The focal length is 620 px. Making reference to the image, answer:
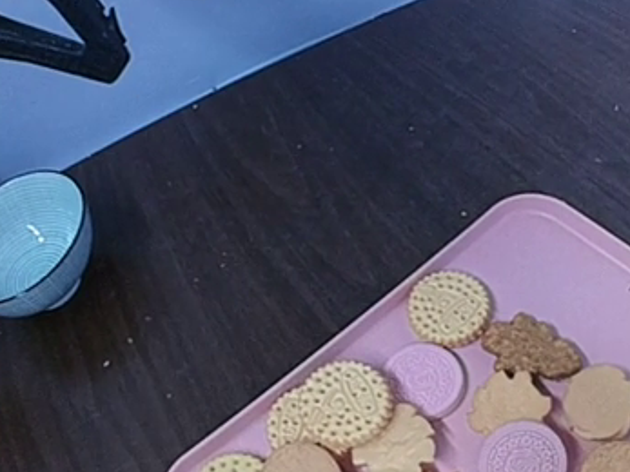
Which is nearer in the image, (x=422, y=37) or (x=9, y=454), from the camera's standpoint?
(x=9, y=454)

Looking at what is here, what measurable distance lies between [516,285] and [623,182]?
118 mm

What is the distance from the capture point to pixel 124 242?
43.9 cm

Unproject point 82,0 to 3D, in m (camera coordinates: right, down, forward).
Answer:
(-0.076, -0.072, 0.177)

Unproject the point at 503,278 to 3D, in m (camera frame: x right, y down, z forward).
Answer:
(0.113, 0.027, 0.358)

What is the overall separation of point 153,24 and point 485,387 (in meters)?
0.416

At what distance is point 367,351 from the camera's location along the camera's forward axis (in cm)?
34.6

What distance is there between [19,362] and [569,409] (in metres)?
0.347

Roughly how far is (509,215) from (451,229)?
0.128 ft

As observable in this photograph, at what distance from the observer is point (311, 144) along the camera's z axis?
0.465 m

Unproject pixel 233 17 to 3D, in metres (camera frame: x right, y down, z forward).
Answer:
(-0.080, -0.205, 0.556)

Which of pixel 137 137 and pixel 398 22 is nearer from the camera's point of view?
pixel 137 137

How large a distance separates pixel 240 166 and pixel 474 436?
0.265m

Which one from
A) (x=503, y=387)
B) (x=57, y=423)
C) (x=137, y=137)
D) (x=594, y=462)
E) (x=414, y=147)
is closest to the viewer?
(x=594, y=462)

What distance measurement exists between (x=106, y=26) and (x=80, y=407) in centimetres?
25.9

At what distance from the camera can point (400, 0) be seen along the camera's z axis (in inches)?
24.86

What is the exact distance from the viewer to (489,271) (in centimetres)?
36.3

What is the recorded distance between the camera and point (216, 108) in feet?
1.692

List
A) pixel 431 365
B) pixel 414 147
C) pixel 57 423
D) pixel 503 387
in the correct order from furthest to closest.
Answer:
pixel 414 147 → pixel 57 423 → pixel 431 365 → pixel 503 387

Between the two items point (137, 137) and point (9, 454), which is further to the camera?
point (137, 137)

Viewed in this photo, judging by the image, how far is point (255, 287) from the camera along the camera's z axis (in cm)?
39.4

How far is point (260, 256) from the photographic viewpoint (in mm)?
408

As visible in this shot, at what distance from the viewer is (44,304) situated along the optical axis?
373 mm
